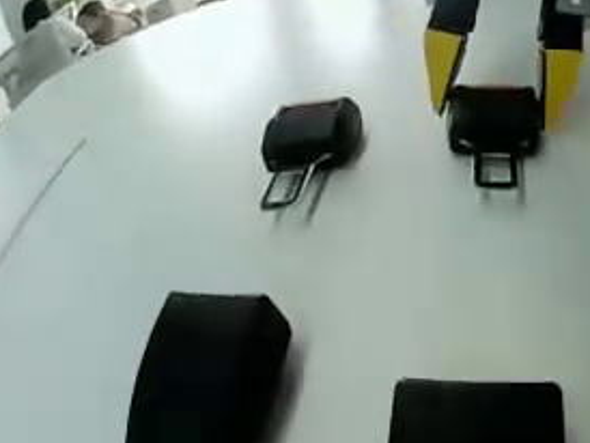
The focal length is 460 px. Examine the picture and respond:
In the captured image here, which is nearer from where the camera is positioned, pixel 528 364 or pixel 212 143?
pixel 528 364

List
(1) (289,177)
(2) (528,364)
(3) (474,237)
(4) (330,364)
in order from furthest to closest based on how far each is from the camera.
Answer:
(1) (289,177)
(3) (474,237)
(4) (330,364)
(2) (528,364)

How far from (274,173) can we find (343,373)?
0.427 ft

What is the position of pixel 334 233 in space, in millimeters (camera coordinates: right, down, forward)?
(19, 6, 217)

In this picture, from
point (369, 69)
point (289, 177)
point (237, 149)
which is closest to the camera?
point (289, 177)

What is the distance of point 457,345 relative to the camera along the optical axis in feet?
0.508

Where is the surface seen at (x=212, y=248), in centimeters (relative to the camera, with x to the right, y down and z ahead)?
(-4.4, 1.2, 23.9)

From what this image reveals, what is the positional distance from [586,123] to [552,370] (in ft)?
0.559

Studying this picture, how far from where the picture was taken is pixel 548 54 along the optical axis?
0.209 meters

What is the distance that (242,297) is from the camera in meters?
0.168

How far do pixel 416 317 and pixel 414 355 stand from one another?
0.68 inches

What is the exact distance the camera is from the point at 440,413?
4.01 inches

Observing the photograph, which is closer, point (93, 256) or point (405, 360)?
point (405, 360)

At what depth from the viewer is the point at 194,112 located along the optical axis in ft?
1.233

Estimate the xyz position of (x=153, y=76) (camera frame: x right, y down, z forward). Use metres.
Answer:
(-0.176, -0.175, 0.507)

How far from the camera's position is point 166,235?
0.862ft

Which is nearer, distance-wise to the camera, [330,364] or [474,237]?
[330,364]

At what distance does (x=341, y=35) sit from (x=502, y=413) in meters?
0.390

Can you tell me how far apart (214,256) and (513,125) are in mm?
165

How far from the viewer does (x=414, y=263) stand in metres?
0.189

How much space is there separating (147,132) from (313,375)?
0.294 metres

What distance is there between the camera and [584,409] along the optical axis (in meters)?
0.120

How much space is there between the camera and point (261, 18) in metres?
0.547
